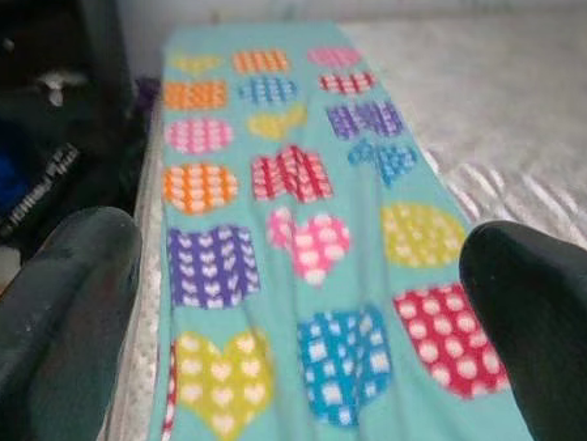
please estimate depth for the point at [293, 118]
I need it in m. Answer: 1.02 metres
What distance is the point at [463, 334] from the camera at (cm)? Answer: 58 centimetres
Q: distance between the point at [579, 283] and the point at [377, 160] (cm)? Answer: 82 centimetres
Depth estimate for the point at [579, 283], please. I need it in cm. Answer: 8 centimetres
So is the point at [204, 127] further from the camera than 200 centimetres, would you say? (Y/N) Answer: N
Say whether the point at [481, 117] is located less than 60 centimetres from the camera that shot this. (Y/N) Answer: N
